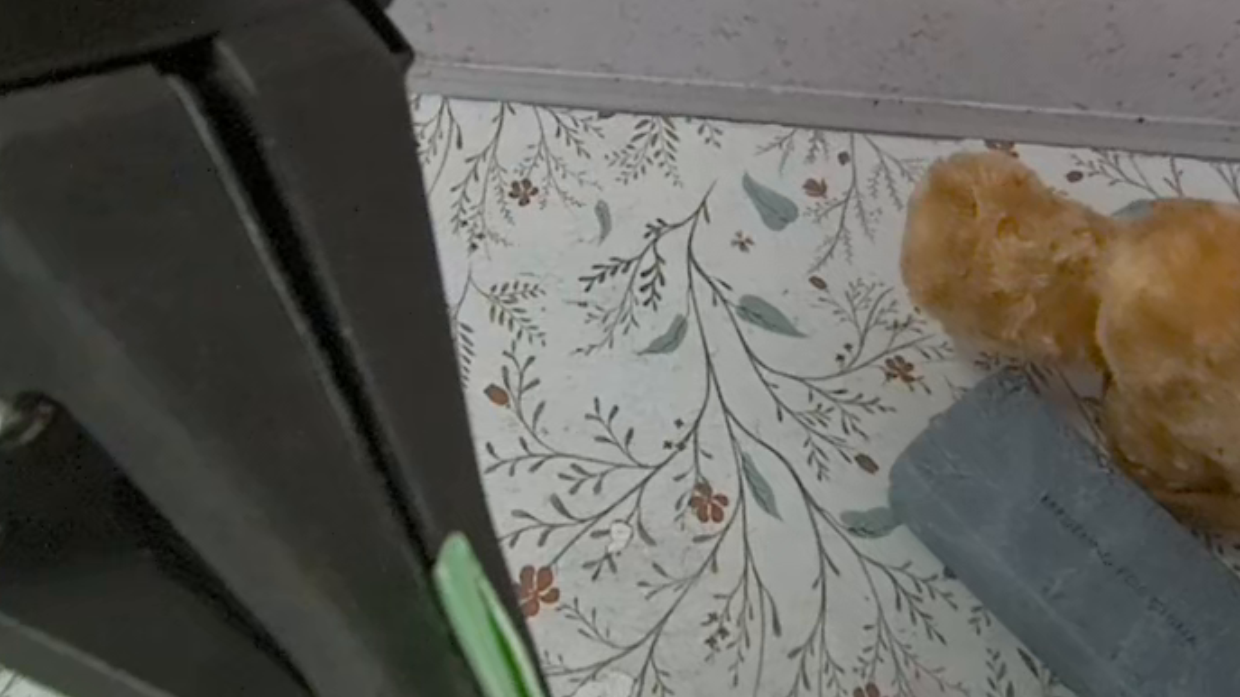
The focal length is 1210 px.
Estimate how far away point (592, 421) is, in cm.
49.1
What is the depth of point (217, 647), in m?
0.121
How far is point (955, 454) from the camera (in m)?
0.460
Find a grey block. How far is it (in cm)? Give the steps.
Location: (1145, 625)
Edges: (1052, 674), (1190, 531)
Size in the image = √((1190 − 1052)² + (674 − 531)²) = 199 px
Actual size ≈ 7.2 cm
Distance from the camera = focal length × actual size ÷ size in the image = 1210 × 7.2 ÷ 199 = 43.8 cm
